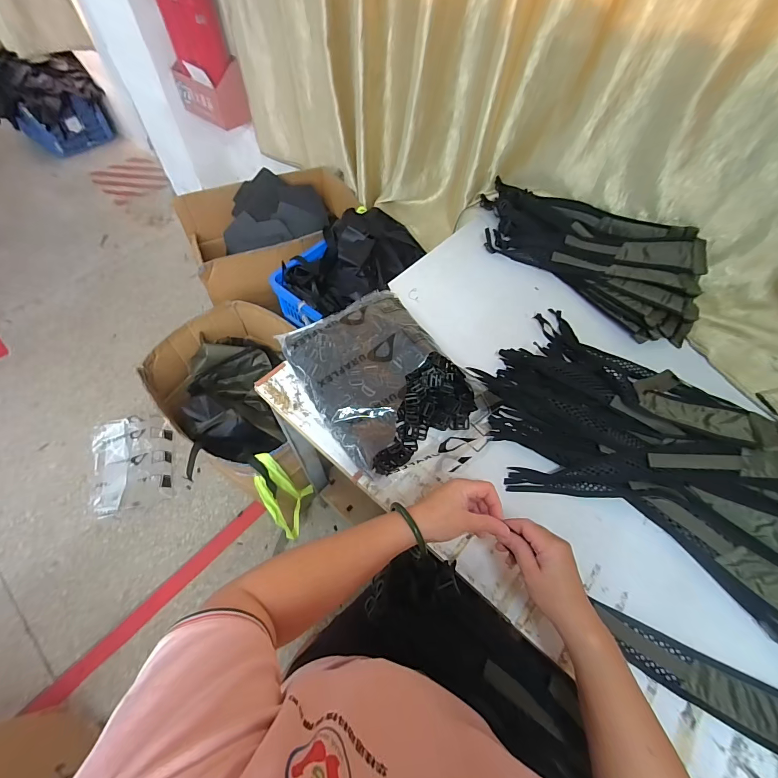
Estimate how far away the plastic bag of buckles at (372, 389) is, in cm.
65.8
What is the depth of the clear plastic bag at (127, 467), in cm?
128.4
